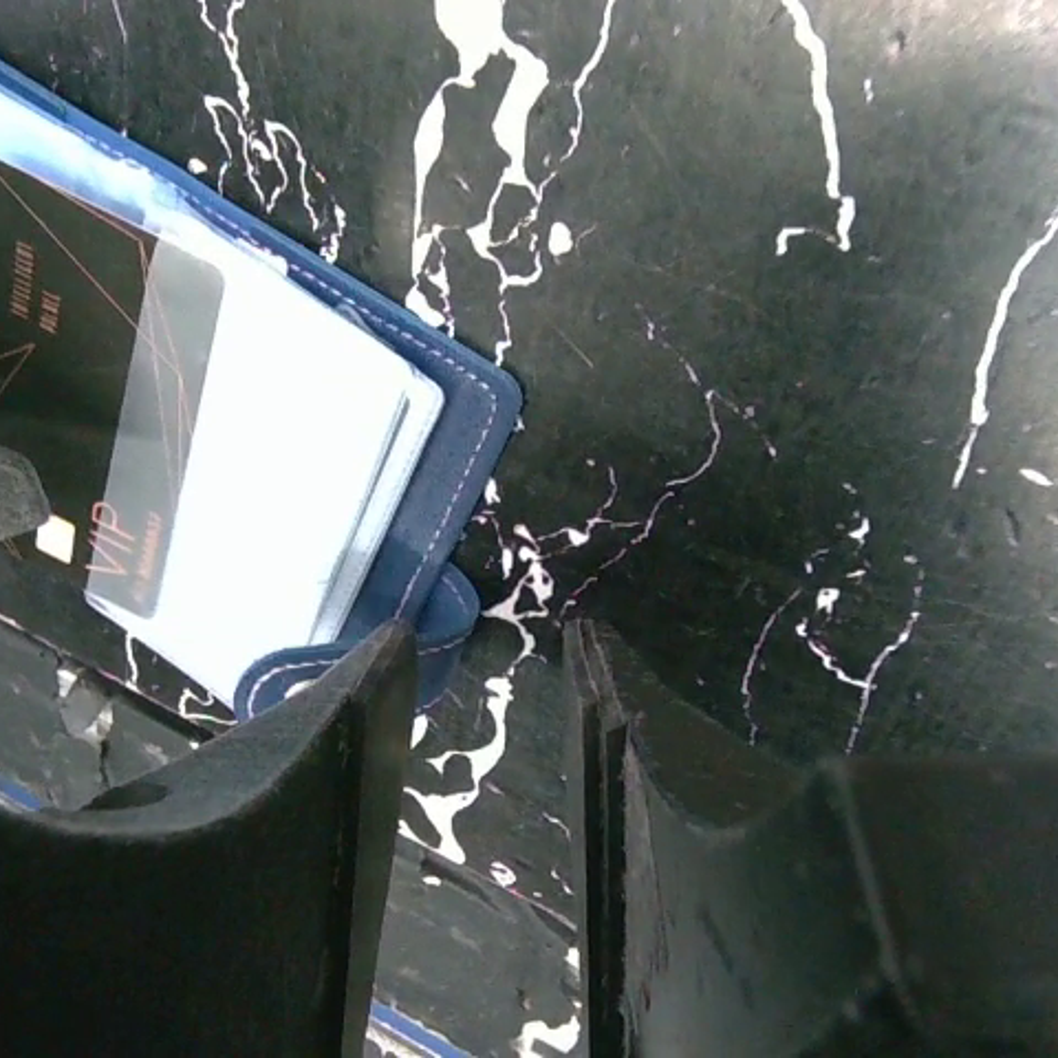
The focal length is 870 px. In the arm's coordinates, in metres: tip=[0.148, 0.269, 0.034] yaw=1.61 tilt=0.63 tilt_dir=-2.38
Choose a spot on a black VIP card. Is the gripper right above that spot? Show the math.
Black VIP card: pixel (84, 318)
Going straight down, the gripper lands at: (536, 585)
Gap right in the image ≈ -0.084 m
Gap up in the image ≈ 0.046 m
Image right, in the arm's axes = (cos(yaw), sin(yaw)) = (cos(1.61), sin(1.61)) = (-0.039, 0.999)
Image up, in the arm's axes = (-sin(yaw), cos(yaw)) = (-0.999, -0.039)
Move = gap right × image right + gap up × image up = -0.084 × (-0.039, 0.999) + 0.046 × (-0.999, -0.039) = (-0.043, -0.086) m
New position = tip + move = (0.148, 0.269) + (-0.043, -0.086) = (0.105, 0.183) m
Length of the move = √((-0.043)² + (-0.086)²) = 0.096 m
Lined up (within 0.02 m)? 0.096 ≥ 0.02, so no
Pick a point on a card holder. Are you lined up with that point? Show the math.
Card holder: pixel (413, 585)
Going straight down, the gripper lands at: (536, 585)
Gap right in the image ≈ -0.023 m
Gap up in the image ≈ -0.002 m
Image right, in the arm's axes = (cos(yaw), sin(yaw)) = (cos(1.61), sin(1.61)) = (-0.039, 0.999)
Image up, in the arm's axes = (-sin(yaw), cos(yaw)) = (-0.999, -0.039)
Move = gap right × image right + gap up × image up = -0.023 × (-0.039, 0.999) + (-0.002) × (-0.999, -0.039) = (0.003, -0.023) m
New position = tip + move = (0.148, 0.269) + (0.003, -0.023) = (0.151, 0.246) m
Length of the move = √(0.003² + (-0.023)²) = 0.023 m
Lined up (within 0.02 m)? 0.023 ≥ 0.02, so no
